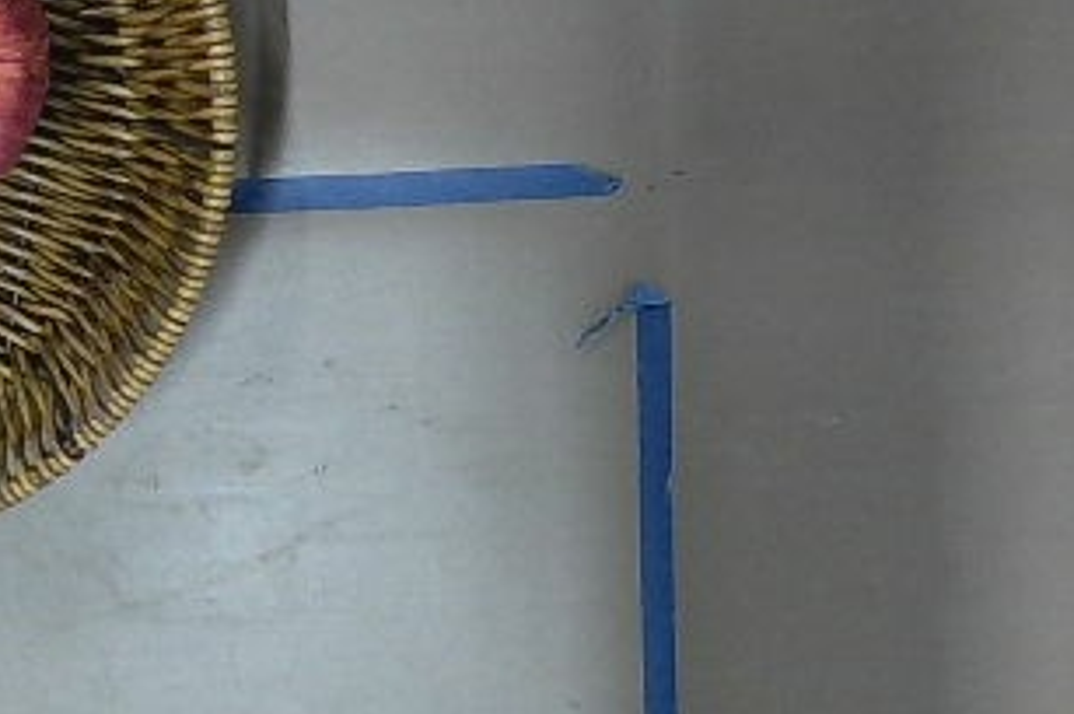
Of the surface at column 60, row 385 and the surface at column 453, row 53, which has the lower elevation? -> The surface at column 453, row 53
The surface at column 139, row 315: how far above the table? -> Approx. 2.7 cm
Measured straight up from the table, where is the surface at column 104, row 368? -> Approx. 2.8 cm
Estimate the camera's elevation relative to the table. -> Approx. 47.0 cm
